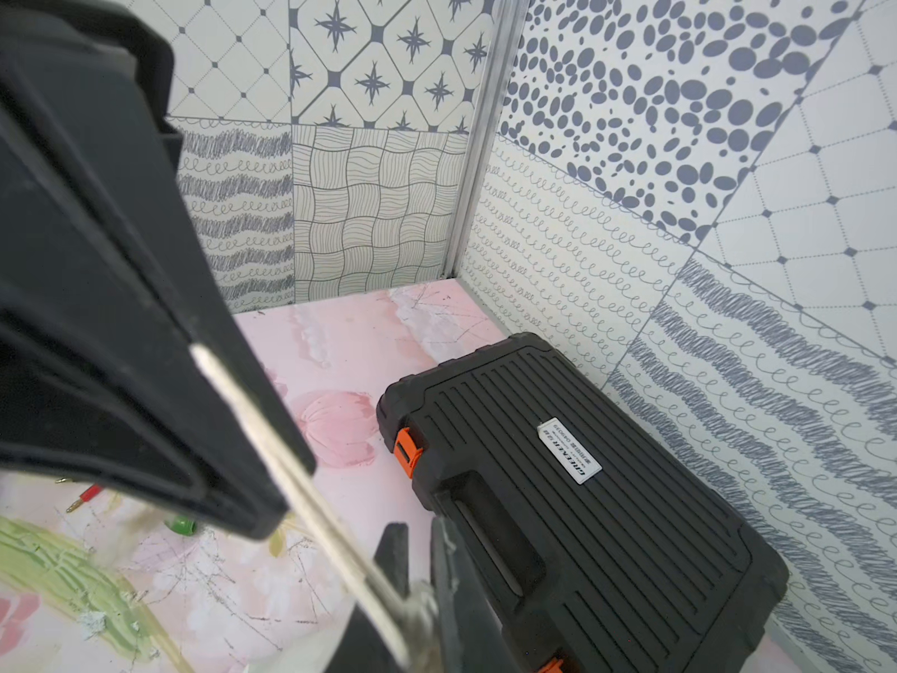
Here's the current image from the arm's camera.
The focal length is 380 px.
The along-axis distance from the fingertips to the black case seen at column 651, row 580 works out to 145 millimetres.
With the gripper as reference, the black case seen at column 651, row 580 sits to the right.
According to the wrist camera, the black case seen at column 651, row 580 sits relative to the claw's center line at 248 millimetres down.
